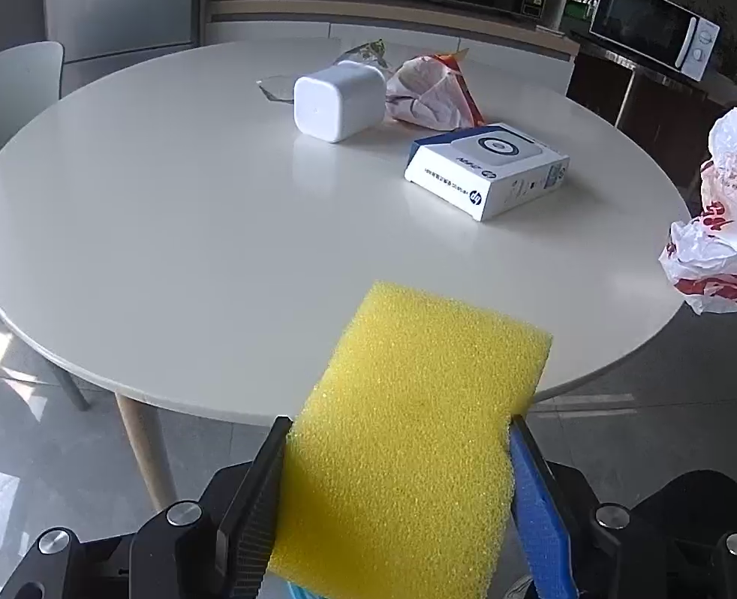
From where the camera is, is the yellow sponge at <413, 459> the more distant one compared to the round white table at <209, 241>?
nope
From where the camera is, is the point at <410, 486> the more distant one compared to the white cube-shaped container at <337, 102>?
nope
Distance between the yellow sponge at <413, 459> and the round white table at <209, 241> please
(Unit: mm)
206 mm
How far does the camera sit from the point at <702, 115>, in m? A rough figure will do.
1.78 m
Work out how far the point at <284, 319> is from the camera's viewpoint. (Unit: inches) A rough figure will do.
9 in
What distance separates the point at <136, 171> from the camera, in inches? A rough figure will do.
13 in
